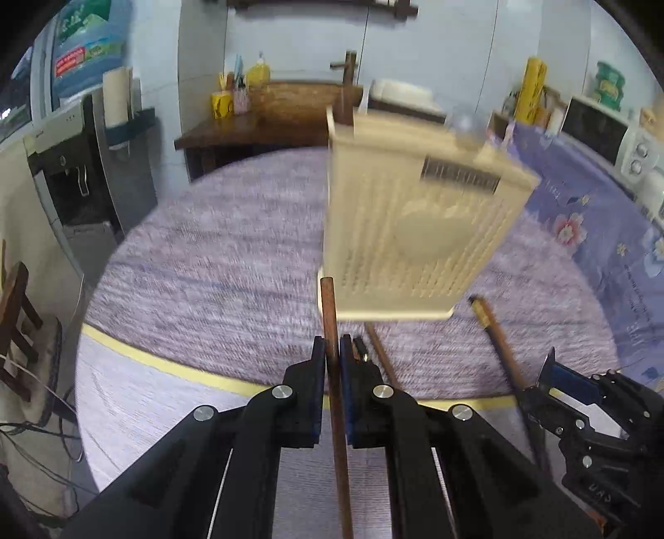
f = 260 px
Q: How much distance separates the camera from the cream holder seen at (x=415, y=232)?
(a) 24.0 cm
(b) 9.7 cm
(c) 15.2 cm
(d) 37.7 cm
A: c
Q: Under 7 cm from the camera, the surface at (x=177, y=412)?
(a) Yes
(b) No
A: b
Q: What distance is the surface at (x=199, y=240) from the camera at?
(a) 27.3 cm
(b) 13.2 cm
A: a
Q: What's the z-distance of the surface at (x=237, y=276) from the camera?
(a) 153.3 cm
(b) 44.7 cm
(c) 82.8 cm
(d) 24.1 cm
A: d
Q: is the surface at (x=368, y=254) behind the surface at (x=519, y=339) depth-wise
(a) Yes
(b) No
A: b
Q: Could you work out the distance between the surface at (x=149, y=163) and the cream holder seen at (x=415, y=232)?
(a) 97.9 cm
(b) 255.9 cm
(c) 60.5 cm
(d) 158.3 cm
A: a
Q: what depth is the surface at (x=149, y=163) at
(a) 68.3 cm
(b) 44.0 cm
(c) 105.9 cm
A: a
